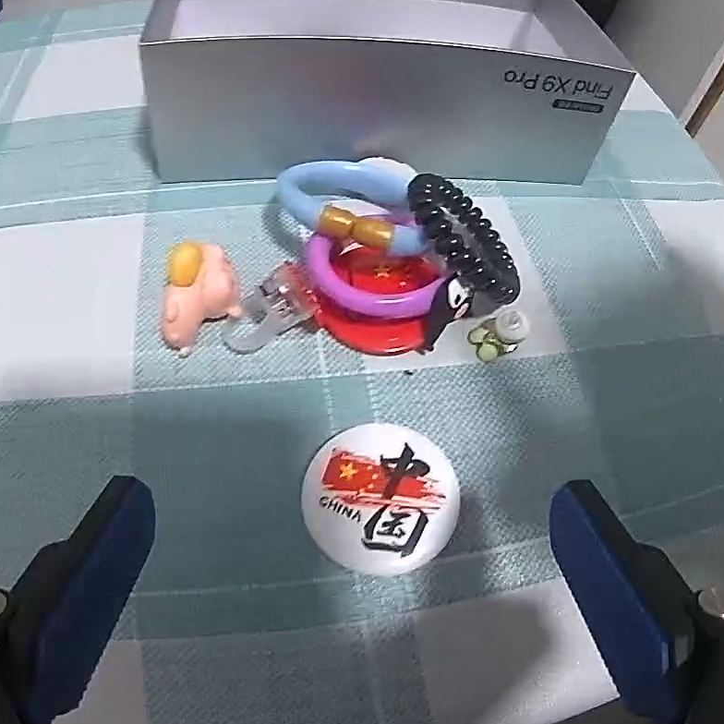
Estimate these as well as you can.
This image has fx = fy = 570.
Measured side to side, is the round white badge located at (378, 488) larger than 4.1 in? no
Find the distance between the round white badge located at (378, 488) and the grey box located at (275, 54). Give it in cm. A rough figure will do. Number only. 14
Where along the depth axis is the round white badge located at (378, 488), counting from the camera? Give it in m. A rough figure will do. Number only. 0.15
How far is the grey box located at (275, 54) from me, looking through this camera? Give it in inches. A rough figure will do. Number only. 7
